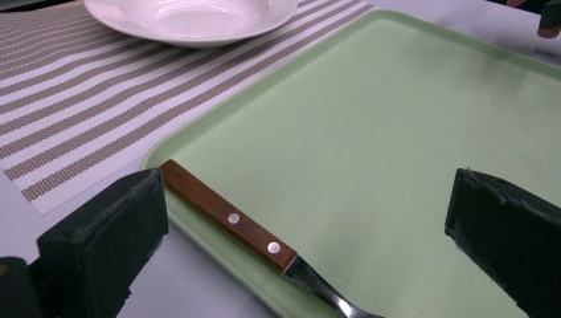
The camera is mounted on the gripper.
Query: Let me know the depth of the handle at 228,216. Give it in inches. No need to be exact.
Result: 6in.
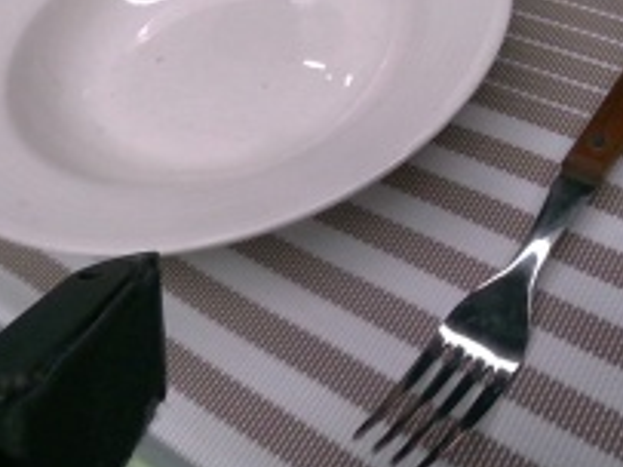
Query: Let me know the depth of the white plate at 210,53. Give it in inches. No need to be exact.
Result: 10in.
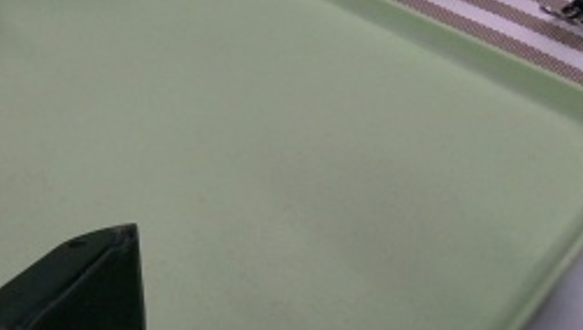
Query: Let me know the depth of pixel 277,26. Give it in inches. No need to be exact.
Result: 10in.
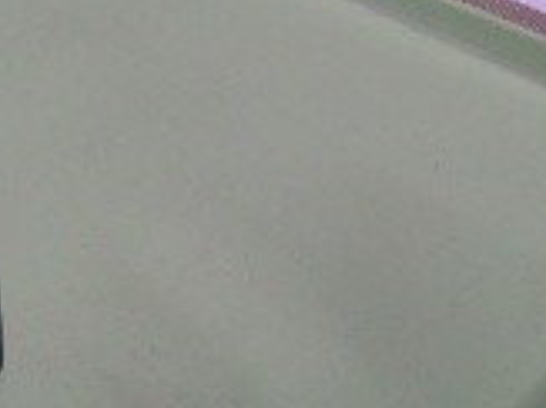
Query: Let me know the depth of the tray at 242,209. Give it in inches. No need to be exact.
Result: 7in.
